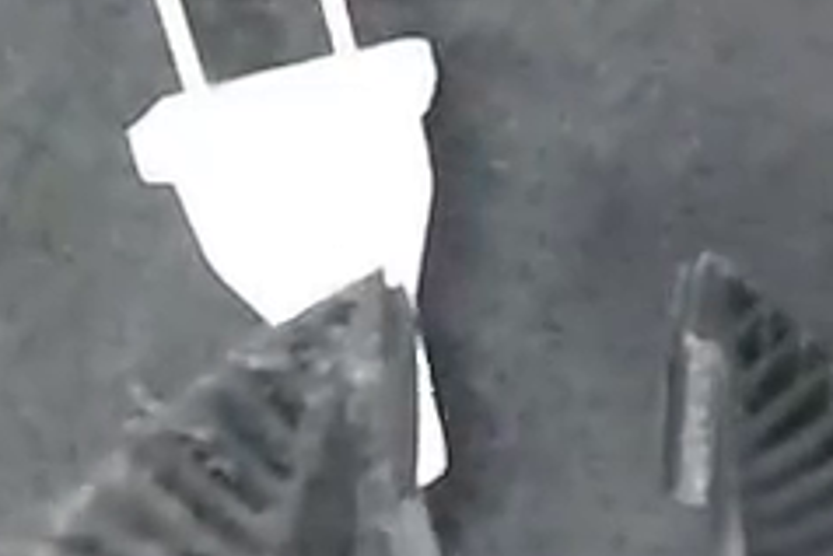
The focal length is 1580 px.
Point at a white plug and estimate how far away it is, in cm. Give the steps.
Pixel: (295, 166)
Edges: (156, 104), (425, 112)
Size in pixels = sqrt((425 - 156)^2 + (112 - 104)^2) = 269 px
Actual size: about 2.3 cm
Depth = focal length * actual size / size in pixels = 1580 * 2.3 / 269 = 13.5 cm
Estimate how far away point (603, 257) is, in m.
0.142
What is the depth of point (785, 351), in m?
0.114
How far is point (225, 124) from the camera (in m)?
0.136
